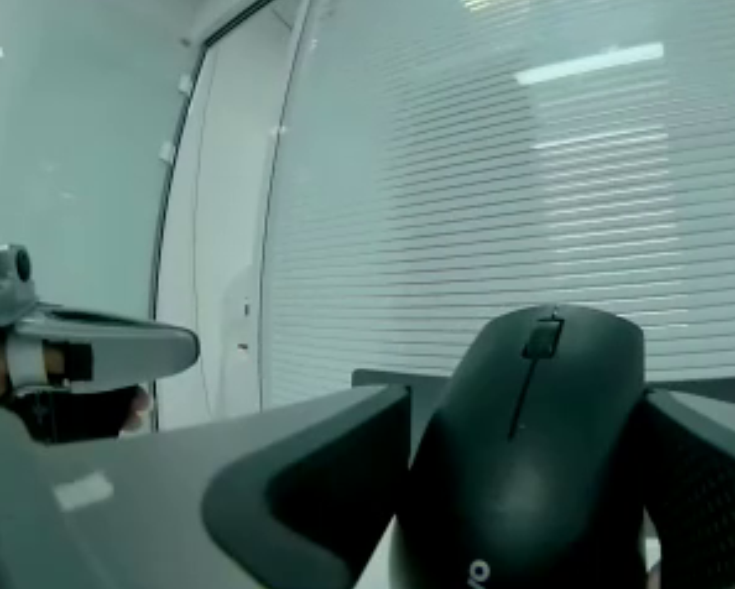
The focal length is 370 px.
Work out whether the spot at pixel (496, 58) or the black computer mouse located at (528, 511) is the more distant one. Answer in JSON. Answer: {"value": "spot at pixel (496, 58)"}
Could you estimate how much farther the spot at pixel (221, 25) is from the camera than the spot at pixel (444, 298)? (Unit: cm) Answer in JSON. Answer: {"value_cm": 94.8}
what is distance between the spot at pixel (444, 298) and the black computer mouse located at (528, 511)
(Unit: cm) Answer in JSON. Answer: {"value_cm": 59.3}
Work out whether the spot at pixel (671, 246) or the spot at pixel (580, 211) is the more distant one. Answer in JSON. Answer: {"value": "spot at pixel (580, 211)"}
Under 130 cm from the camera, the spot at pixel (563, 238)? Answer in JSON. Answer: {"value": true}
